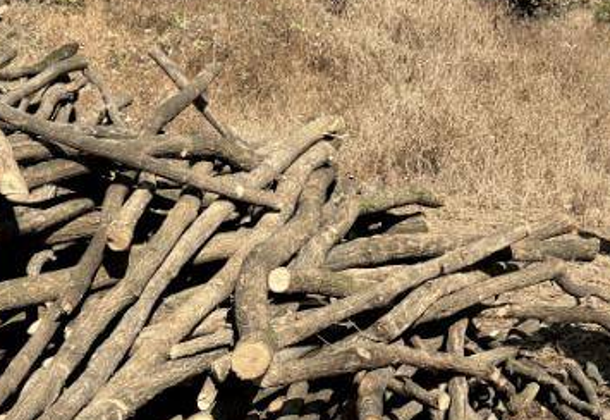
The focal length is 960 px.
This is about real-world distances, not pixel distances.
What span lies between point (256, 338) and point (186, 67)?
1200 centimetres

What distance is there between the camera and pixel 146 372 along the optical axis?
2.74m

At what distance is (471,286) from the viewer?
10.7ft

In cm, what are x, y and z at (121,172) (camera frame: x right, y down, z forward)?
(-60, -12, 325)

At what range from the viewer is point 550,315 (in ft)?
12.0

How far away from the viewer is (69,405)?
2670mm

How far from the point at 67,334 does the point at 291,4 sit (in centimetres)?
1329

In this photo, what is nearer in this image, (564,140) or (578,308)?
(578,308)

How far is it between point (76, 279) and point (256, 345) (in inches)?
28.7

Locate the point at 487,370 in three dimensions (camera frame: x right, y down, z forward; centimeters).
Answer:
(59, 52, 305)

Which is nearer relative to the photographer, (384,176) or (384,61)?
(384,176)

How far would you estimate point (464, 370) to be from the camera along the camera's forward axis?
3011 millimetres

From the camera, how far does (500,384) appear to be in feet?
10.3

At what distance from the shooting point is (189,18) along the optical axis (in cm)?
1541

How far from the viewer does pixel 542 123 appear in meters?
10.6

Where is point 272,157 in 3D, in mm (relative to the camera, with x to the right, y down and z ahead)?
(-113, -186, 3469)

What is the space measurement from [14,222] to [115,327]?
17.5 inches

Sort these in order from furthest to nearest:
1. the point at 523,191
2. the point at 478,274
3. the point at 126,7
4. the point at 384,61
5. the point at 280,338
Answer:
the point at 126,7, the point at 384,61, the point at 523,191, the point at 478,274, the point at 280,338

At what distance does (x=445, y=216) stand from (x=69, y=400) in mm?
6216

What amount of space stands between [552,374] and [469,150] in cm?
638

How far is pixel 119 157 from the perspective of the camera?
3052 millimetres

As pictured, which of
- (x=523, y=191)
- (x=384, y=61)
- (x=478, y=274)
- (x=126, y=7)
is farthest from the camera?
(x=126, y=7)
